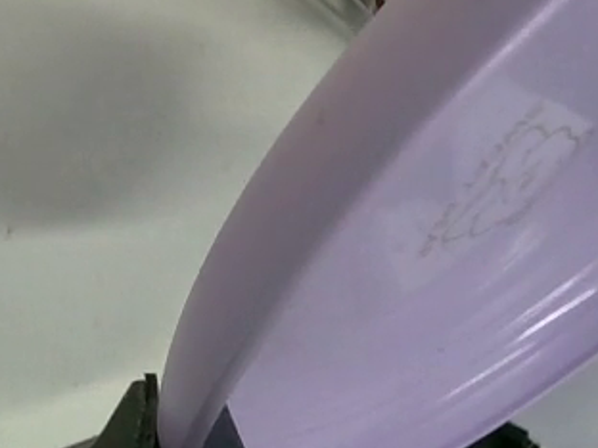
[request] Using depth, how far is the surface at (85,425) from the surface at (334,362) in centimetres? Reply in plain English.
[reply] About 21.6 cm, straight-line.
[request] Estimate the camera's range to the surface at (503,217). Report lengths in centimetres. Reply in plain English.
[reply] Close to 18.2 cm.
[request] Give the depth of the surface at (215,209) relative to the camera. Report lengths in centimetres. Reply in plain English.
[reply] That's 41.0 cm.
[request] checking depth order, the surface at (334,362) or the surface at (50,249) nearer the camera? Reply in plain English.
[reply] Should be the surface at (334,362).
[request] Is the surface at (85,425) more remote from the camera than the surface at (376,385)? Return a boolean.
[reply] true
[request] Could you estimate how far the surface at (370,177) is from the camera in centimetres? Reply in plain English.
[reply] It's roughly 8.4 cm from the lens.
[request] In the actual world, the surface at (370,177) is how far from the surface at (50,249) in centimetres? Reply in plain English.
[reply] Approximately 25.2 cm.
